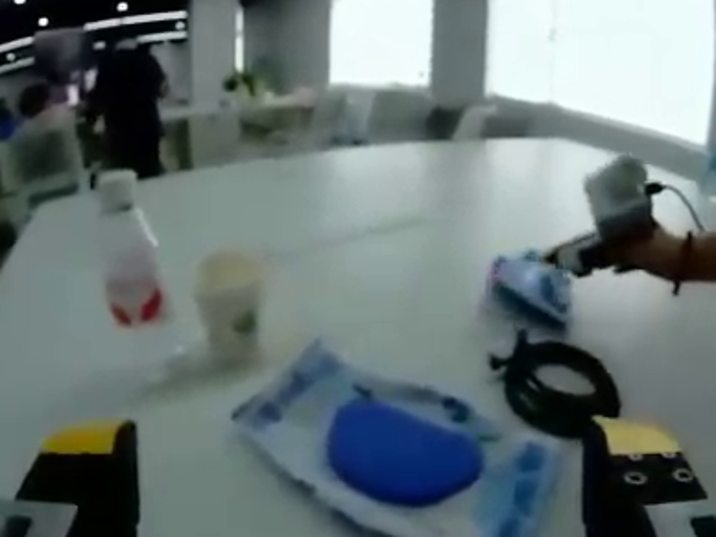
Find the distance between the spot at pixel (635, 277) and the spot at pixel (218, 292).
1: 85.0 cm
2: 56.2 cm
3: 37.2 cm
2
Determine the distance from the spot at pixel (54, 233) to the spot at pixel (198, 438).
1: 31.9 cm
2: 112.9 cm
3: 60.0 cm
4: 212.3 cm
3
Check whether the distance from the camera to the spot at pixel (635, 277) exceeds 84 cm.
1: No
2: Yes
1
Is it the spot at pixel (336, 316) or the spot at pixel (54, 233) that's closer to the camera?
1: the spot at pixel (54, 233)
2: the spot at pixel (336, 316)
2
what is distance between the spot at pixel (336, 316) and the spot at pixel (179, 96)
1: 1122.9 cm
2: 4047.0 cm
3: 2131.7 cm
4: 591.5 cm
4
